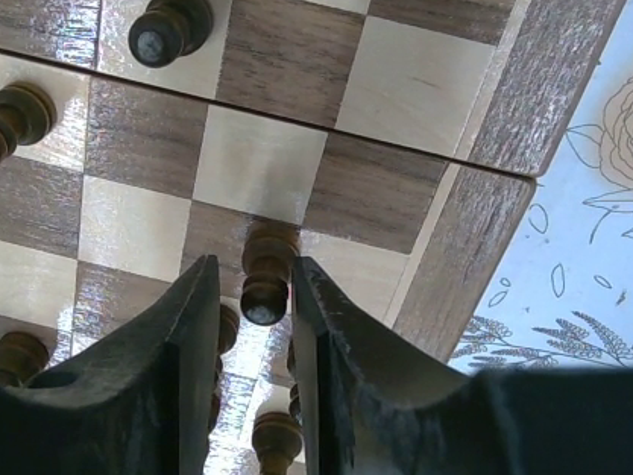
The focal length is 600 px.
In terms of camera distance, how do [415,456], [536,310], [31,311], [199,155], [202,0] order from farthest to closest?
[536,310]
[31,311]
[199,155]
[202,0]
[415,456]

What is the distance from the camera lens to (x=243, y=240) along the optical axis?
0.166 m

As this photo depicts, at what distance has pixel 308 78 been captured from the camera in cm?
14.2

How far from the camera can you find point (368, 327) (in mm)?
100

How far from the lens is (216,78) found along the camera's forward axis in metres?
0.142

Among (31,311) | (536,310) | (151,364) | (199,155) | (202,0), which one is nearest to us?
(151,364)

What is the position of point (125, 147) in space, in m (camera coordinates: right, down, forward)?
(-0.051, -0.024, 0.152)

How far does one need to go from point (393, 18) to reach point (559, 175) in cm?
7.8

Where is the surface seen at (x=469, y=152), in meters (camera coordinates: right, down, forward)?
(0.038, -0.021, 0.151)

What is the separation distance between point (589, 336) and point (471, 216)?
3.24 inches

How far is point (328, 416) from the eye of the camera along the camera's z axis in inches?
3.32

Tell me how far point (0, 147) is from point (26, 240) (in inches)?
1.96

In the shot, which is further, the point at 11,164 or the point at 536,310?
the point at 536,310

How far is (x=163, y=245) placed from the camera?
16.8 centimetres

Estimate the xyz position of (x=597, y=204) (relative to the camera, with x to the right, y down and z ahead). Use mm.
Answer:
(84, -10, 186)

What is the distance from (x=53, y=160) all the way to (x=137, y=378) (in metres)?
0.102

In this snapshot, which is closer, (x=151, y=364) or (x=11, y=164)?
(x=151, y=364)

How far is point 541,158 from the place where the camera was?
152 millimetres

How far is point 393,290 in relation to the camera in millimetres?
173

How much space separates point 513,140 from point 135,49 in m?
0.092

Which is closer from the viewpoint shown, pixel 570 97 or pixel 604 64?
pixel 570 97

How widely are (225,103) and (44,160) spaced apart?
5.3 cm

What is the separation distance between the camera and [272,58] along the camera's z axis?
0.457ft
